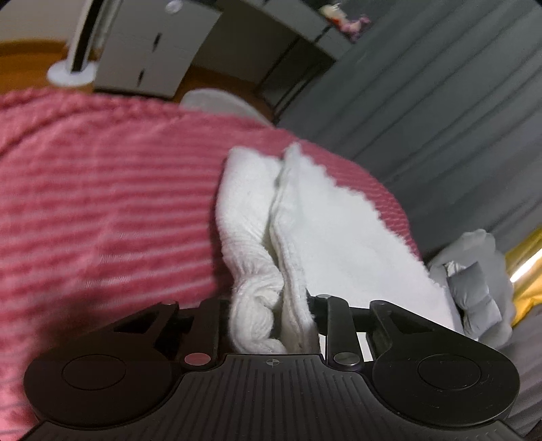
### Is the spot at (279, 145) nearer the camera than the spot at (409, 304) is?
no

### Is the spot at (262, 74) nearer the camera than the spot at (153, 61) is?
no

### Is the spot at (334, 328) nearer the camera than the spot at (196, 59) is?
yes

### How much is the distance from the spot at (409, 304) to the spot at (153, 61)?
1169 millimetres

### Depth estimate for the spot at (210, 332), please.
75 millimetres

